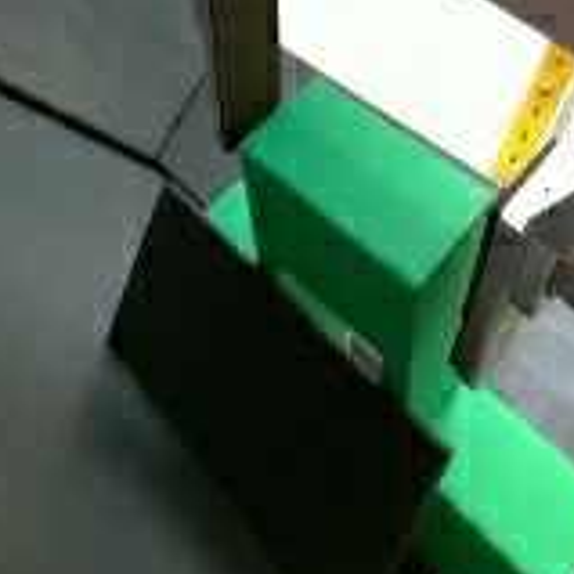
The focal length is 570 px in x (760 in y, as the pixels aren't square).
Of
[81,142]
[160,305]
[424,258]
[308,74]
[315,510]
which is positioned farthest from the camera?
[308,74]

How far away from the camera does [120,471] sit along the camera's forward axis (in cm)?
15.1

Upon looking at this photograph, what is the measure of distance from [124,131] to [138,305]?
0.344 m

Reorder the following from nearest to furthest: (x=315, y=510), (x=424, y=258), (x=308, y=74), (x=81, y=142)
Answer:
(x=424, y=258), (x=315, y=510), (x=81, y=142), (x=308, y=74)

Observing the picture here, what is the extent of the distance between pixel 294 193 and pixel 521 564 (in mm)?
94

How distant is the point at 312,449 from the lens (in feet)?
0.509

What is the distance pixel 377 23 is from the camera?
0.783m

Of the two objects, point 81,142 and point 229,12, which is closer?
point 229,12

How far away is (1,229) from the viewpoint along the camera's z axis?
0.233 meters

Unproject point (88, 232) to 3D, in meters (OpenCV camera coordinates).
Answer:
(-0.099, -0.020, 0.291)

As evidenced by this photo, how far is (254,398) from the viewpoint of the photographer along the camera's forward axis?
6.60 inches

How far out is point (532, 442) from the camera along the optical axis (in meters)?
0.159

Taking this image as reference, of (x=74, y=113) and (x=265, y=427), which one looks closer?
(x=265, y=427)

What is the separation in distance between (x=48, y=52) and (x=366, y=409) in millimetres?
404

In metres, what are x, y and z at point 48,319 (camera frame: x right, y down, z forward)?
(-0.081, 0.009, 0.196)

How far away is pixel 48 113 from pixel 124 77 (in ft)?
0.280

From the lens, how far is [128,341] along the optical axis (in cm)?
20.1

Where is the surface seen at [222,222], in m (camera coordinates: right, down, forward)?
(-0.025, -0.019, 0.223)

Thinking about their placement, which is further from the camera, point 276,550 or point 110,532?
point 276,550

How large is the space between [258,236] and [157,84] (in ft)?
1.397

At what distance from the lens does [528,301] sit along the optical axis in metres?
0.107

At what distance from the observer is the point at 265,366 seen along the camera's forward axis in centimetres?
16.7

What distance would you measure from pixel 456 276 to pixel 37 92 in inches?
15.70
